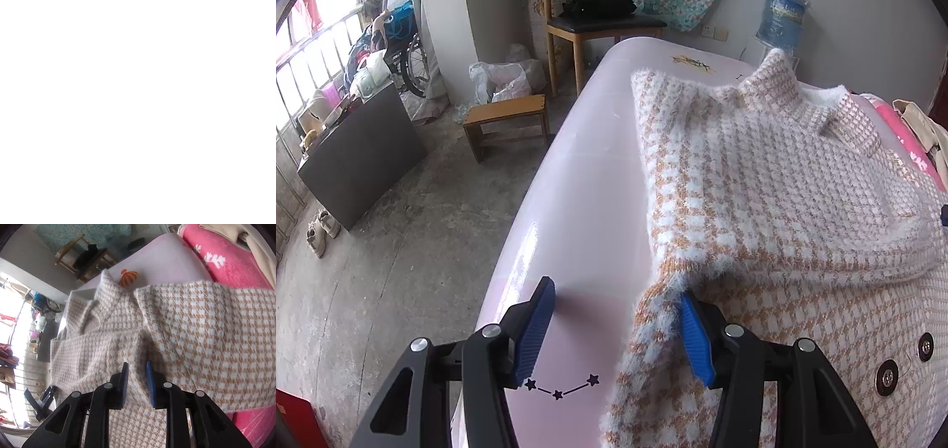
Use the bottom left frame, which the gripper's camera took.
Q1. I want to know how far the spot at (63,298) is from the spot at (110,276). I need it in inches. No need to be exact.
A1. 56 inches

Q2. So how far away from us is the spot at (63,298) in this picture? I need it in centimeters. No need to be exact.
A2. 120 centimeters

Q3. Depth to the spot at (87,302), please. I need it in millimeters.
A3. 280 millimeters

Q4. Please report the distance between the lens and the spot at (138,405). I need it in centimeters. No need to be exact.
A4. 14 centimeters

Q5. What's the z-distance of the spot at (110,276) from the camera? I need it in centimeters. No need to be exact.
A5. 22 centimeters

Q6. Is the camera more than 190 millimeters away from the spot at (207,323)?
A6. nope

